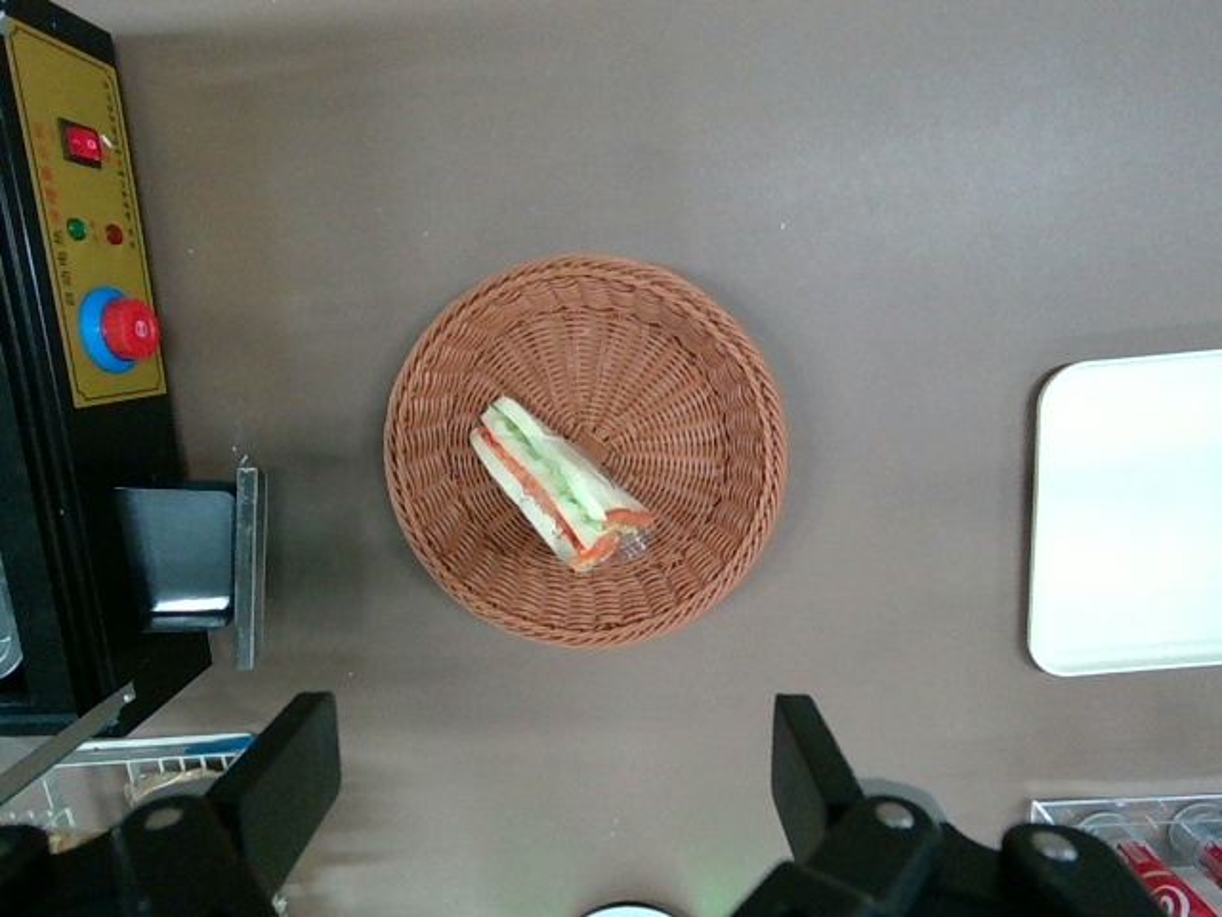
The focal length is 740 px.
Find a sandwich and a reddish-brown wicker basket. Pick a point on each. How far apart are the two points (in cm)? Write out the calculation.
Sandwich: at (558, 484), depth ≈ 50.0 cm
Reddish-brown wicker basket: at (707, 383), depth ≈ 56.4 cm
Offset in the image plane ≈ 13.2 cm
Depth offset = 56.4 - 50.0 = 6.4 cm
Straight-line distance = √(offset in the image plane² + depth offset²) = √(13.2² + 6.4²) = 14.7 cm
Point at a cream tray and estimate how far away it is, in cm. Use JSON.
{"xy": [1127, 518], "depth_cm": 59.2}
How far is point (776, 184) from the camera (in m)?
0.54
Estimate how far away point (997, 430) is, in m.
0.58
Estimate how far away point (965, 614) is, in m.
0.62
